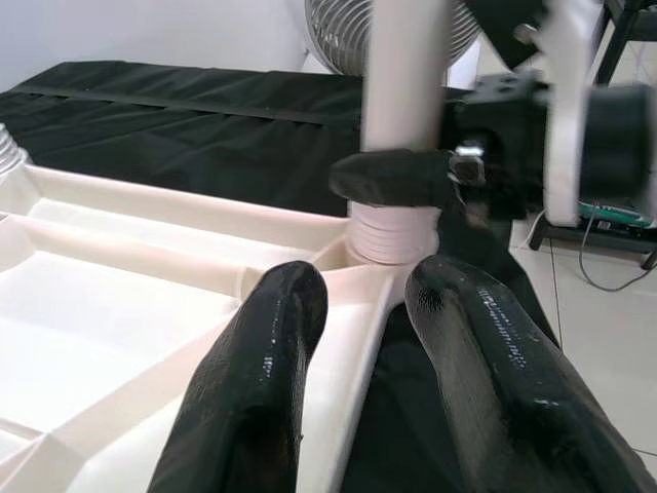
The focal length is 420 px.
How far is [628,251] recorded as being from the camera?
1009 mm

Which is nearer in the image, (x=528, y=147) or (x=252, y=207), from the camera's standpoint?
(x=528, y=147)

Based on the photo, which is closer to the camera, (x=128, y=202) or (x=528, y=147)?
(x=528, y=147)

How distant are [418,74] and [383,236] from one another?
0.08 metres

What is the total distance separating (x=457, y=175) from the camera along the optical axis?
169 millimetres

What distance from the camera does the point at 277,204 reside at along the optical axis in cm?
31.2

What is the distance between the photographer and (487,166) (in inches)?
6.68

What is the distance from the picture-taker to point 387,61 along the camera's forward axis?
17.0 centimetres

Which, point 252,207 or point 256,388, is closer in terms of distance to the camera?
point 256,388

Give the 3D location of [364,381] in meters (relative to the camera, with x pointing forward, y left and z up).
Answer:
(0.190, -0.015, -0.061)

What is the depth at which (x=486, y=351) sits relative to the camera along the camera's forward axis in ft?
0.21

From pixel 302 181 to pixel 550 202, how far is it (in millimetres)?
205

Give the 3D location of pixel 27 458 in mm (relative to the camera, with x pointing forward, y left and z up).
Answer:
(154, 113, -78)

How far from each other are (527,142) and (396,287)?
0.315 ft

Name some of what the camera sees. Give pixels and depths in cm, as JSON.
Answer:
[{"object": "leg", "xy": [406, 72], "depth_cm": 16.9}]

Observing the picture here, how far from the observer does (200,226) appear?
28.4cm

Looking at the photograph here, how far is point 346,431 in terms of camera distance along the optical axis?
6.97 inches

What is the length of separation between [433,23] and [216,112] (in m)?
0.33
